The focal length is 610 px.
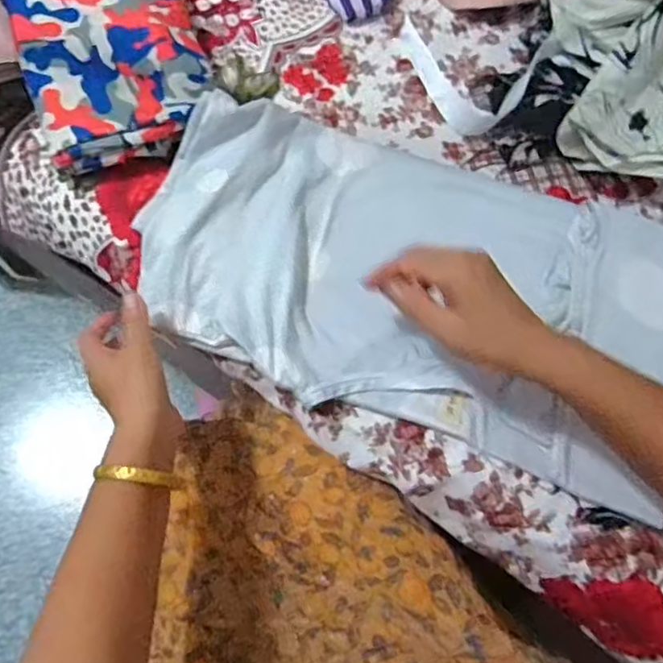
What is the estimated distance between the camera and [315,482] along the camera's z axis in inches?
20.39

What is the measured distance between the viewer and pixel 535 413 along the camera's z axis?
485mm

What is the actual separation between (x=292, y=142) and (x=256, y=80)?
85 mm

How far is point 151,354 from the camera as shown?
45.4 cm

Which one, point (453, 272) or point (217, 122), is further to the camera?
point (217, 122)

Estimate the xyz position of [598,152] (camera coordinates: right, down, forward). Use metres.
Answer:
(0.237, -0.160, 0.541)

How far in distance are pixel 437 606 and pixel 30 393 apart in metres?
0.736

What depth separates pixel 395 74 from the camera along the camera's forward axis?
599 mm

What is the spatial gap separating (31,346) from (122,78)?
606mm

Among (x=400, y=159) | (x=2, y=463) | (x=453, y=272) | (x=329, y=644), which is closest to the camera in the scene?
(x=453, y=272)

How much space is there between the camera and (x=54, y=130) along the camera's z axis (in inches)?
19.83

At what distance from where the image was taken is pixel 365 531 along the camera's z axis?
1.650 ft

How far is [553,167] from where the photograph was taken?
574 mm

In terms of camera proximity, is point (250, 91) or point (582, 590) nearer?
point (582, 590)

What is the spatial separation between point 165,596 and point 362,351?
9.79 inches

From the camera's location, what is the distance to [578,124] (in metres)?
0.537

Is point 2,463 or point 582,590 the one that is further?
point 2,463

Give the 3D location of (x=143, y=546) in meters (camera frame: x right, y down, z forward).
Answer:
(-0.116, 0.132, 0.380)

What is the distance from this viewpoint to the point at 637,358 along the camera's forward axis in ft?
1.695

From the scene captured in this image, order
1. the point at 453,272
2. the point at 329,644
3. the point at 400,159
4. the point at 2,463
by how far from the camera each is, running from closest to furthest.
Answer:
the point at 453,272 < the point at 329,644 < the point at 400,159 < the point at 2,463

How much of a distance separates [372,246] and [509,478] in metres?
0.221

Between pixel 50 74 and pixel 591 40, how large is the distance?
47.7 centimetres

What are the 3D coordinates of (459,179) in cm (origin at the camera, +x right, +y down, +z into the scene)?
(11.9, -14.2, 56.3)
